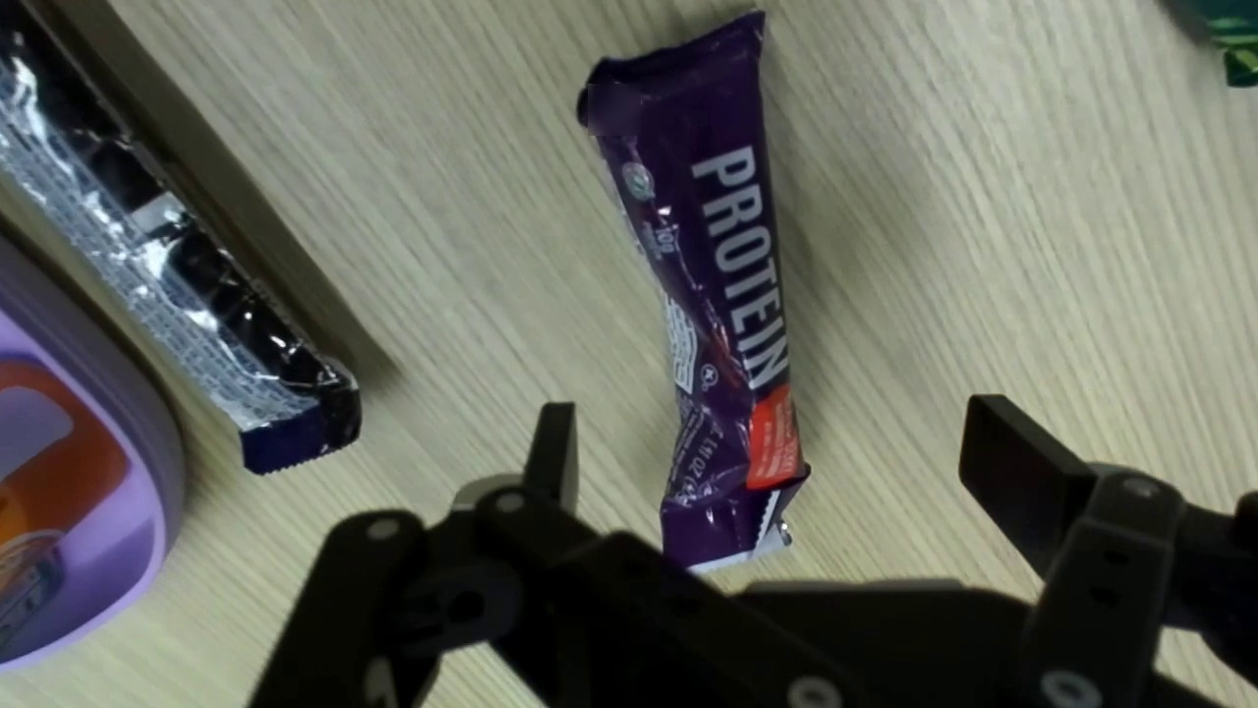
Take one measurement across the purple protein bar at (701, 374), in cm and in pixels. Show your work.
Real size: about 13.4 cm
Edge pixels: (669, 48), (720, 567)
Size in pixels = sqrt((720 - 669)^2 + (567 - 48)^2) = 521 px
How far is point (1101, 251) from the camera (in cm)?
18.6
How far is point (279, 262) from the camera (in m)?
0.210
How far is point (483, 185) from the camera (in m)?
0.193
